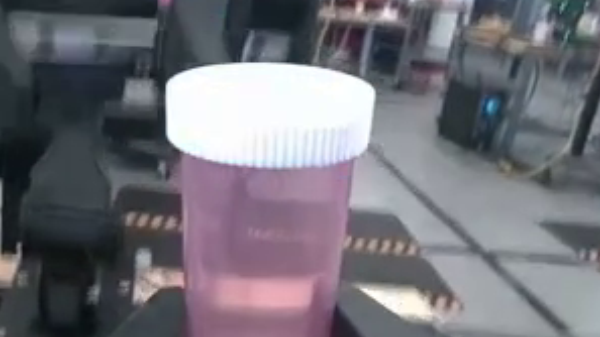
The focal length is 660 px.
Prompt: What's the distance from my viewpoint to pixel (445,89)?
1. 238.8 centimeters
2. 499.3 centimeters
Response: 2

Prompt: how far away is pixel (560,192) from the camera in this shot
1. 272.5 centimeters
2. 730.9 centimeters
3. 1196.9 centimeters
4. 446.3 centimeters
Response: 4

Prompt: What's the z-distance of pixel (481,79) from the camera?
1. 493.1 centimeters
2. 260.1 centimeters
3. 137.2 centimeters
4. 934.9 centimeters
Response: 1

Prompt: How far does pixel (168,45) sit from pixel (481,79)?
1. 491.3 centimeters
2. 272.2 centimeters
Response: 1

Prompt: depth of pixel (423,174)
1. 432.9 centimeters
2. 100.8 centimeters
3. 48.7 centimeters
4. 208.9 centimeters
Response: 1

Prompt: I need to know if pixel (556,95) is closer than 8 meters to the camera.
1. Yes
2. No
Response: 1

